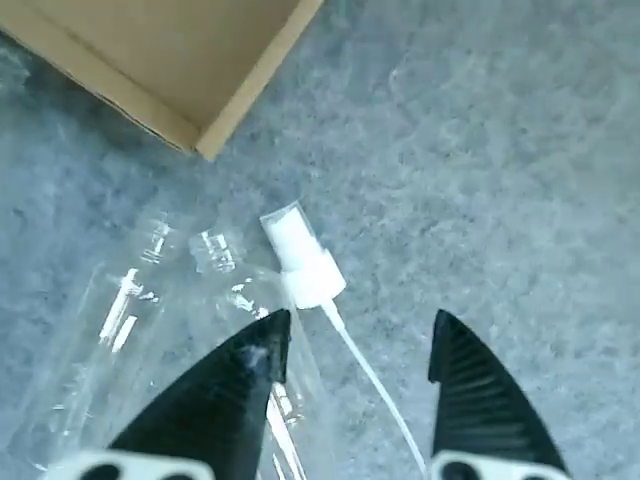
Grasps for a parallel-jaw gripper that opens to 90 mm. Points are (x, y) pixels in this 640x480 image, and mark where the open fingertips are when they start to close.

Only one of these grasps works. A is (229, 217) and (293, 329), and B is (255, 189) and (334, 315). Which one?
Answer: B

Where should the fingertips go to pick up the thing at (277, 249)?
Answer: [[256, 283], [342, 226]]

